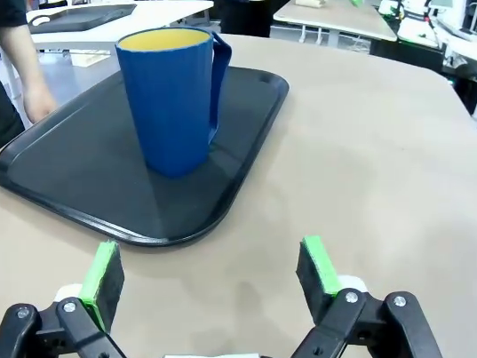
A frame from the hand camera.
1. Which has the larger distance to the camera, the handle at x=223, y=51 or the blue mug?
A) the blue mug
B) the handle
B
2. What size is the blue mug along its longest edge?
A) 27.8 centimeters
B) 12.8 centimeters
B
